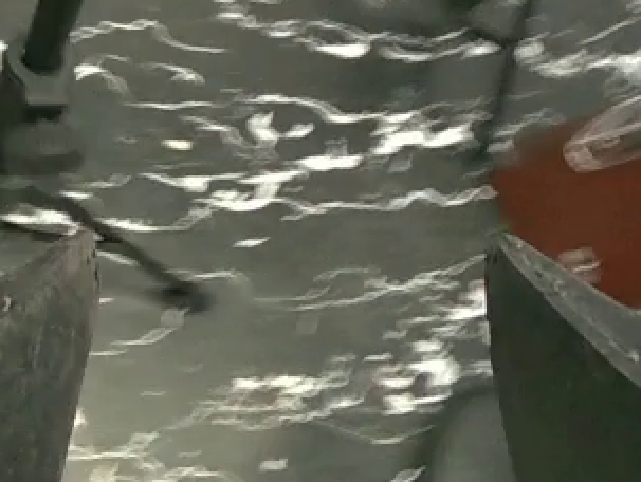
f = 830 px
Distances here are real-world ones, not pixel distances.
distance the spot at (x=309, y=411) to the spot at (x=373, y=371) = 4.1 cm
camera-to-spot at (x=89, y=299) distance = 14.8 cm
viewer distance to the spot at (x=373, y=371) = 42.1 cm
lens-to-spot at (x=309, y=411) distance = 40.0 cm
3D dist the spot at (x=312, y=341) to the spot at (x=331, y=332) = 1.1 cm
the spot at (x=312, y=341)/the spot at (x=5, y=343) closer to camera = the spot at (x=5, y=343)
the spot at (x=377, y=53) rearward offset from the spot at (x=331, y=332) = 6.2 cm
